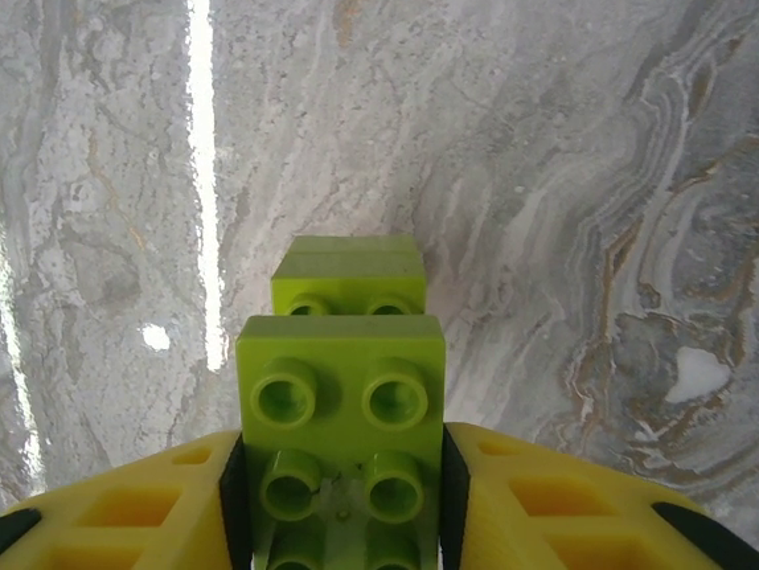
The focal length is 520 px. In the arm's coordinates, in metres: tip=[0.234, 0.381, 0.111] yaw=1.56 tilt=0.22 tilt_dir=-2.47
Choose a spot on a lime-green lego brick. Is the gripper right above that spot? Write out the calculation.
Lime-green lego brick: at (337, 390)
Spot straight below the gripper: (343, 448)
Error right in the picture ≈ 0.001 m
Error up in the picture ≈ 0.016 m
Picture right, in the arm's axes = (cos(yaw), sin(yaw)) = (cos(1.56), sin(1.56)) = (0.011, 1.000)
Picture up, in the arm's axes = (-sin(yaw), cos(yaw)) = (-1.000, 0.011)
Move = error right · picture right + error up · picture up = 0.001 · (0.011, 1.000) + 0.016 · (-1.000, 0.011) = (-0.016, 0.001) m
Target = tip + move = (0.234, 0.381) + (-0.016, 0.001) = (0.218, 0.382) m
Distance to move = √((-0.016)² + 0.001²) = 0.016 m
Lined up (within 0.02 m)? 0.016 < 0.02, so yes
